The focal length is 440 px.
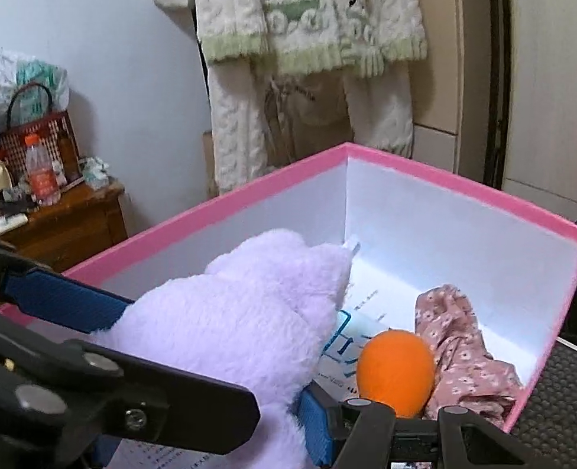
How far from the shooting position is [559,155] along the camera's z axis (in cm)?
83.3

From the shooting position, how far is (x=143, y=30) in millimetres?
1244

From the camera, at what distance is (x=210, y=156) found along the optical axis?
1.45 m

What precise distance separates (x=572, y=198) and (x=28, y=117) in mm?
1354

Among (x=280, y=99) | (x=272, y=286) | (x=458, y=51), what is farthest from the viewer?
(x=280, y=99)

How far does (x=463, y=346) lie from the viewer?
0.22 meters

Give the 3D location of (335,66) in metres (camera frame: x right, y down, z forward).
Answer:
(0.108, -0.351, 0.877)

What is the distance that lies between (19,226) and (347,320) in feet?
2.73

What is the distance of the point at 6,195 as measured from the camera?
91.8cm

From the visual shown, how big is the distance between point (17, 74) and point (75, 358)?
3.884ft

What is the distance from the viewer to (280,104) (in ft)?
4.75

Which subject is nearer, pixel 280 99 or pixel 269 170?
pixel 269 170

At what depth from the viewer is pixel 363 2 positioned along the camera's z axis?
917 mm

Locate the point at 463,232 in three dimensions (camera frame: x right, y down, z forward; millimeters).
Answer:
(129, -4, 306)

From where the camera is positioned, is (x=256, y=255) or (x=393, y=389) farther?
(x=393, y=389)

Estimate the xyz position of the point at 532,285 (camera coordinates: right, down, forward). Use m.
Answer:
(0.173, 0.030, 0.275)

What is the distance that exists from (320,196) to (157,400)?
11.00 inches

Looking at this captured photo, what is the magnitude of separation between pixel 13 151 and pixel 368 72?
0.91 meters

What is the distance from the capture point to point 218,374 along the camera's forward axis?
0.12 m

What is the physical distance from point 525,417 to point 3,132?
1216mm

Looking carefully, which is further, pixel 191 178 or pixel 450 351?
pixel 191 178

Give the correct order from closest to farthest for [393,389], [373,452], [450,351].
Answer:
[373,452]
[393,389]
[450,351]

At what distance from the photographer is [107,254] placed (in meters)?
0.22
